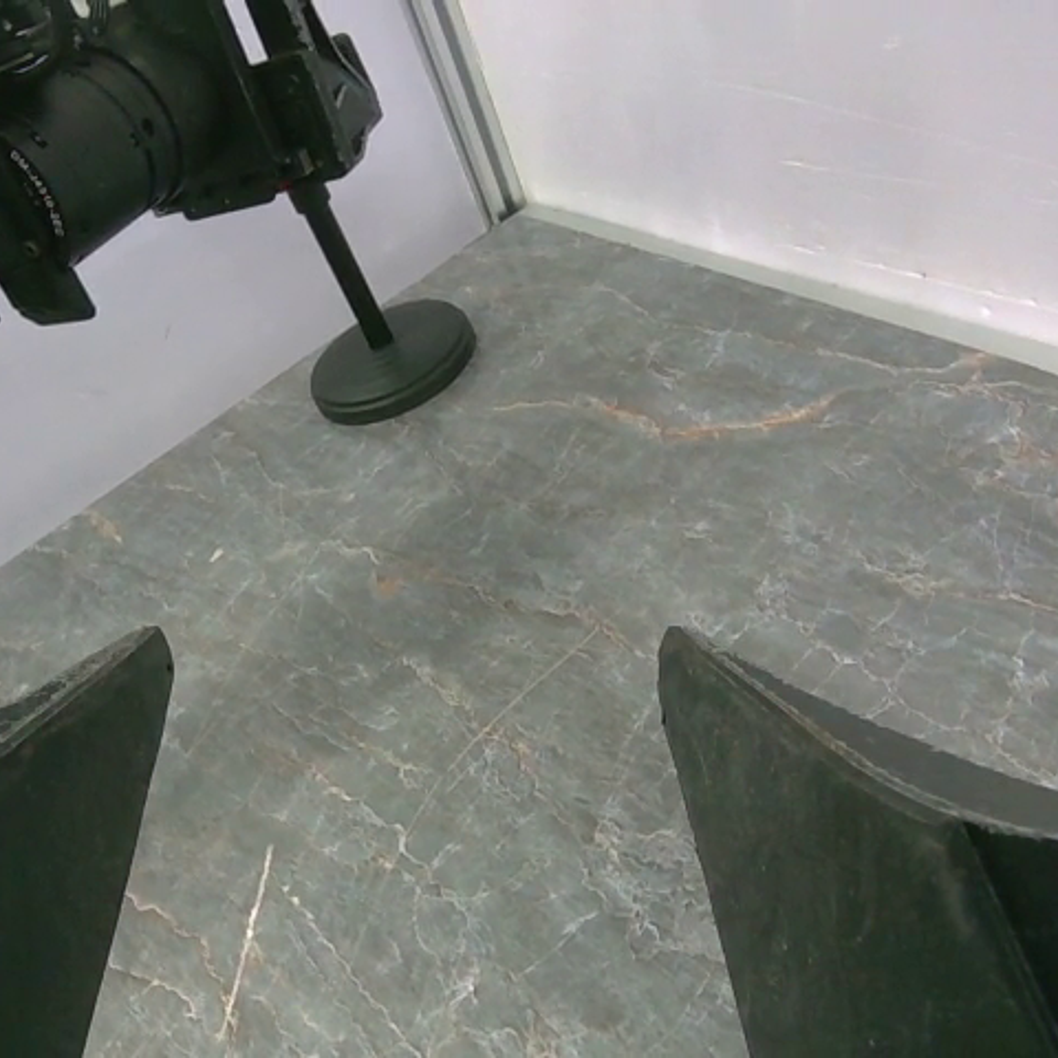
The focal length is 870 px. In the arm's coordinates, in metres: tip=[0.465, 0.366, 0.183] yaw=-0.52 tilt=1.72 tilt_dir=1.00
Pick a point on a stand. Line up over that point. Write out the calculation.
Stand: pixel (393, 360)
Going straight down, the gripper lands at: (613, 1004)
Gap right in the picture ≈ -0.069 m
Gap up in the picture ≈ 0.378 m
Picture right, in the arm's axes = (cos(yaw), sin(yaw)) = (cos(-0.52), sin(-0.52)) = (0.868, -0.497)
Picture up, in the arm's axes = (-sin(yaw), cos(yaw)) = (0.497, 0.868)
Move = gap right · picture right + gap up · picture up = -0.069 · (0.868, -0.497) + 0.378 · (0.497, 0.868) = (0.128, 0.362) m
Target = tip + move = (0.465, 0.366) + (0.128, 0.362) = (0.593, 0.728) m
Distance to move = √(0.128² + 0.362²) = 0.384 m
Lined up before the move (within 0.02 m)? 0.384 ≥ 0.02, so no
